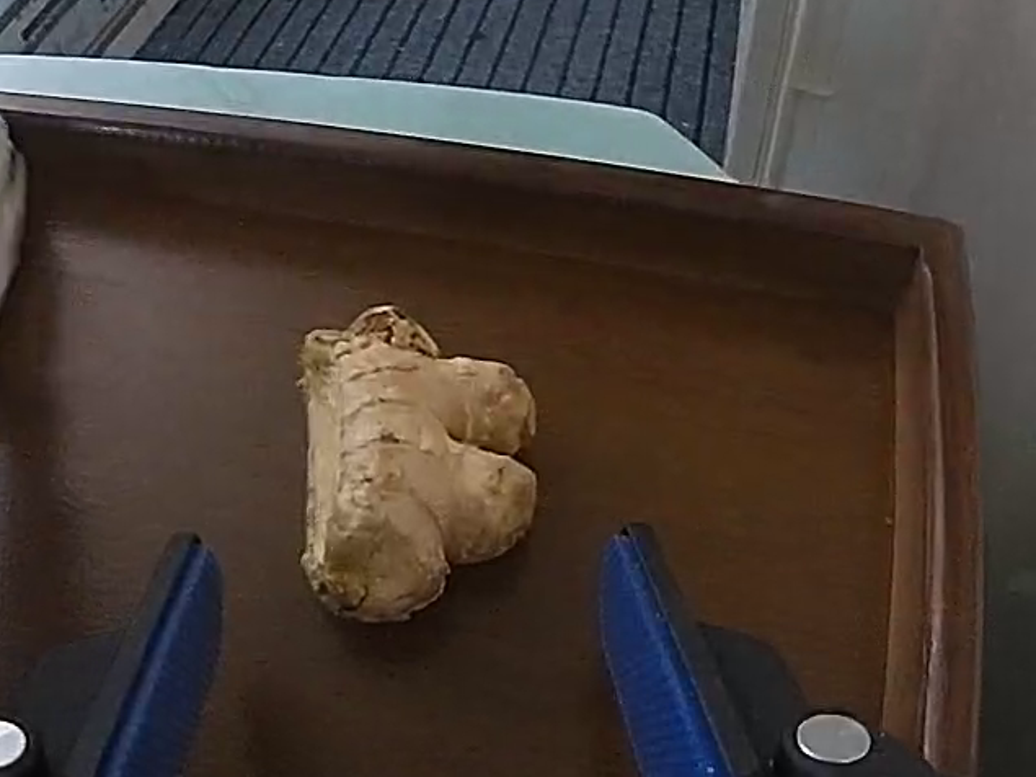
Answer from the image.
To fit around the ginger @ x=415, y=488, the fingers should spread 30 mm.
